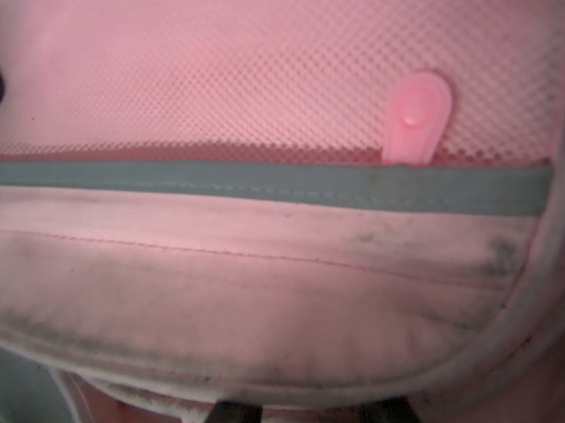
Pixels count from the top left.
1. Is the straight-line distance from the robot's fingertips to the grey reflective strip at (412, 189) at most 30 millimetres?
No
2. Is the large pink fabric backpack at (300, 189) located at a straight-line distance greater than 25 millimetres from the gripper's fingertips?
Yes
